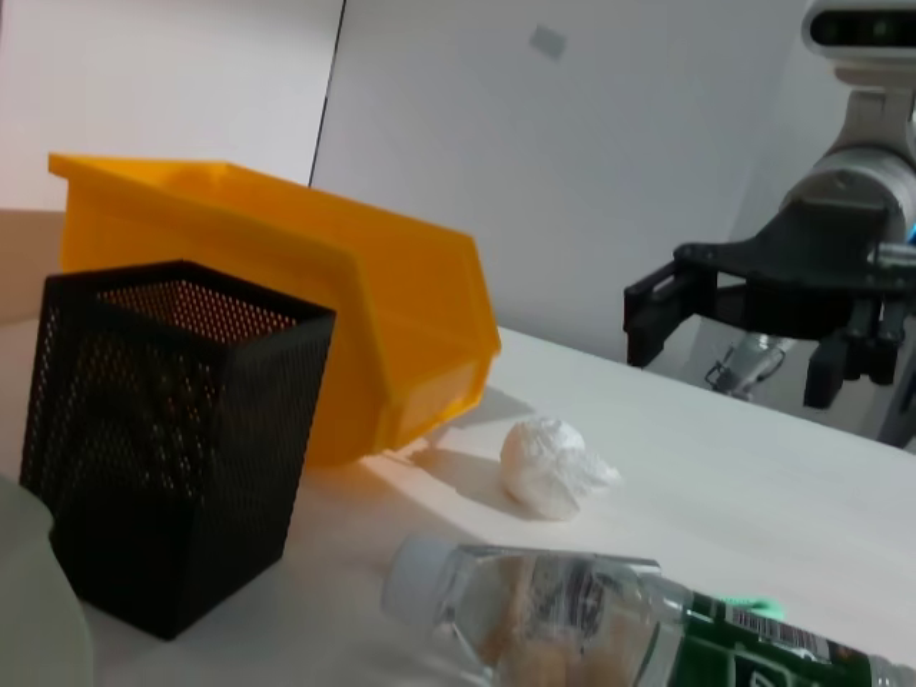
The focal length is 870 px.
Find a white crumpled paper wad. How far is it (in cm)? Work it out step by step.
Pixel: (553, 465)
Edge pixels: (509, 429), (582, 502)
Apparent span = sqrt((582 - 509)**2 + (502 - 429)**2) = 103 px
True span ~ 5.3 cm
Depth = focal length * true span / apparent span = 870 * 5.3 / 103 = 44.8 cm
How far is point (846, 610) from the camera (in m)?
0.43
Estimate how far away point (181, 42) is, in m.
0.61
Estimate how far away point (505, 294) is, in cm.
83.2
